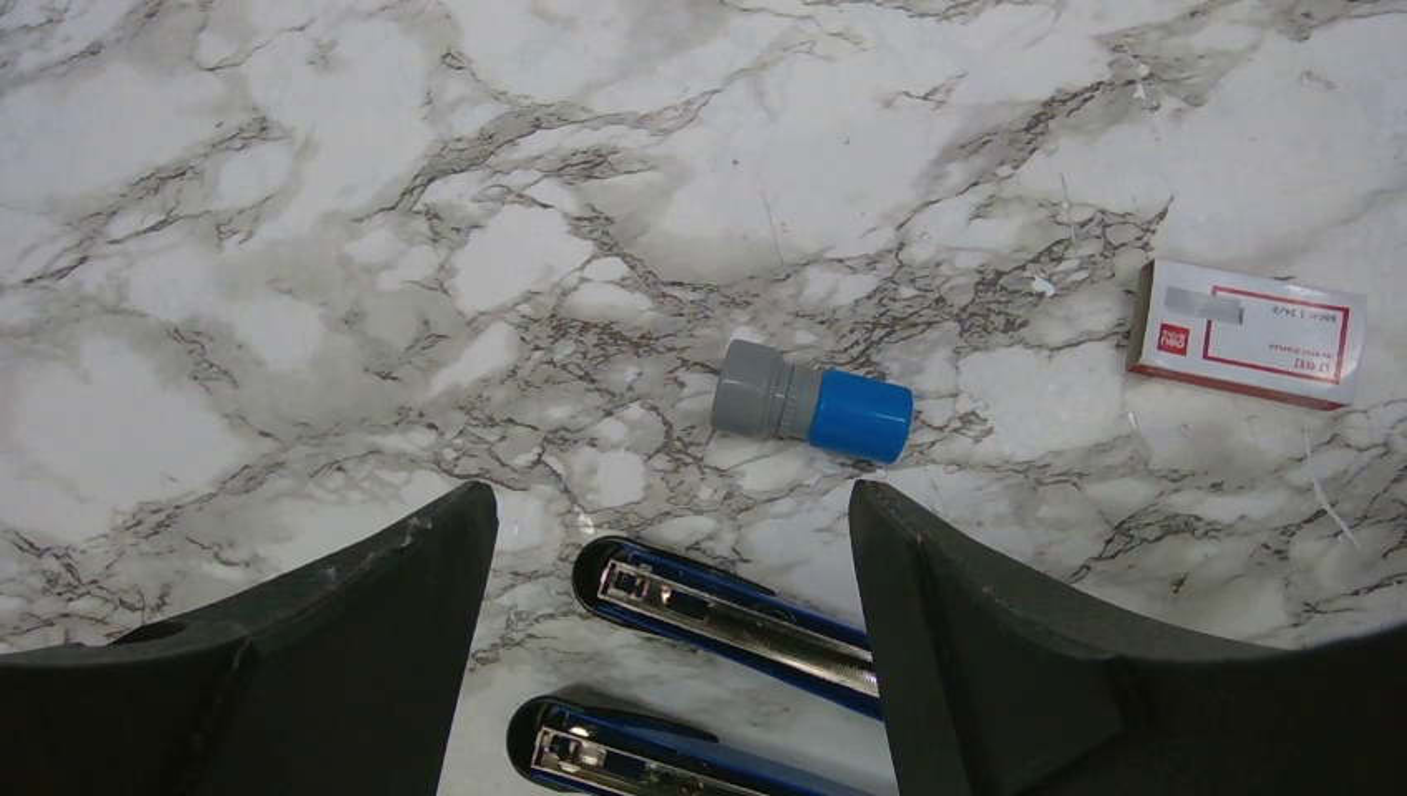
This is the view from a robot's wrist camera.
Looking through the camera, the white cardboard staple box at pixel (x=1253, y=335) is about 24.2 cm away.
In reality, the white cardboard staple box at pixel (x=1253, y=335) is 4.0 cm wide.
